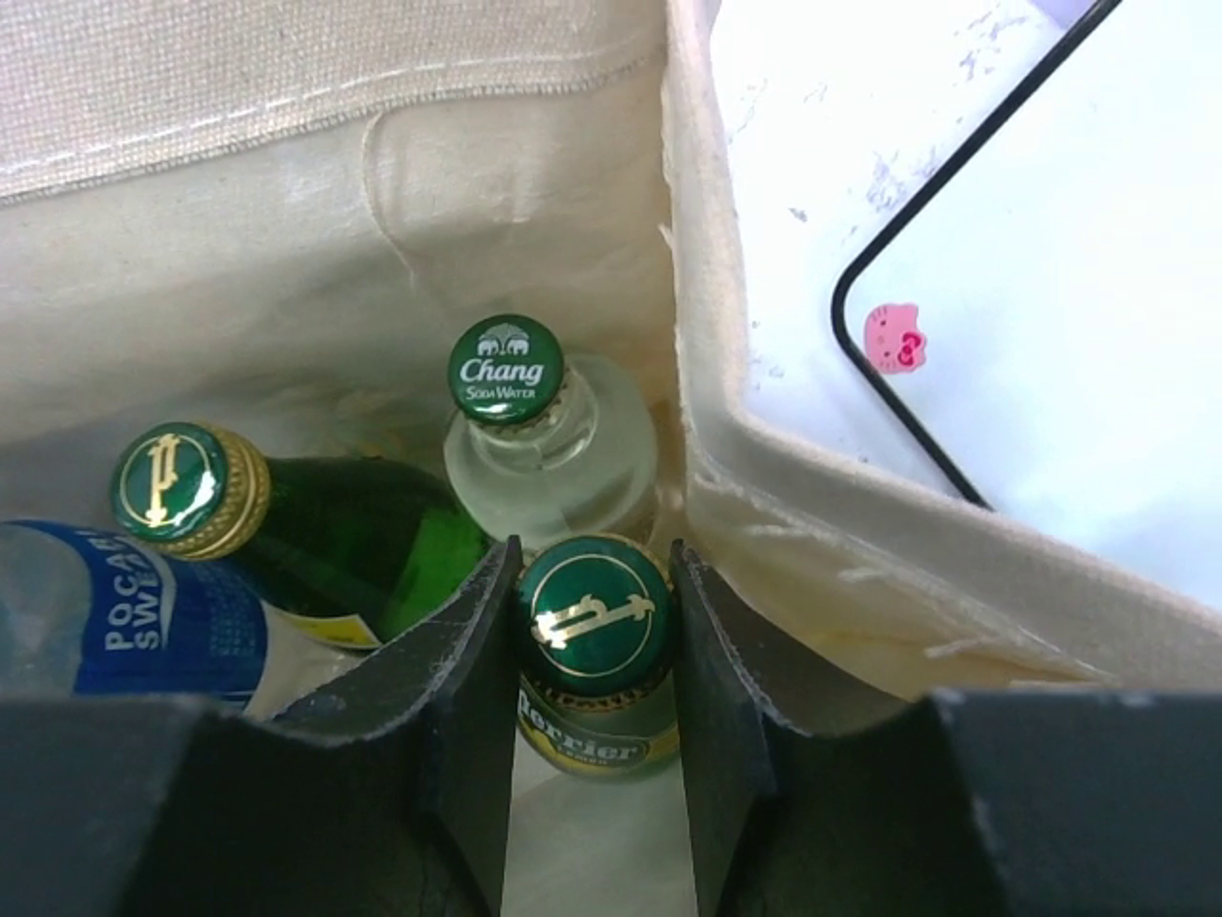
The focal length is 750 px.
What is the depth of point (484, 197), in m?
0.138
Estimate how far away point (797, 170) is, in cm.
36.6
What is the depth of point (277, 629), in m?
0.231
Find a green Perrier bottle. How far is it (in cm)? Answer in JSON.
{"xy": [354, 545], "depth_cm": 20.3}
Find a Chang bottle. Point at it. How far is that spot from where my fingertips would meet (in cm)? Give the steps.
Where the fingertips would meet: at (598, 564), depth ≈ 14.9 cm
Chang bottle: at (554, 440), depth ≈ 18.8 cm
Forward = object depth - fingertip depth = 18.8 - 14.9 = 3.9 cm
Right of the fingertips ≈ -1.1 cm
Down from the fingertips ≈ -2.6 cm
Distance = √(forward² + right² + down²) = √(3.9² + (-1.1)² + (-2.6)²) = 4.8 cm
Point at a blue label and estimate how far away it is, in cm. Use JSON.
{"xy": [176, 629], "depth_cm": 18.7}
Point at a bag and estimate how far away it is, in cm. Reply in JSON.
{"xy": [264, 199], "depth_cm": 12.6}
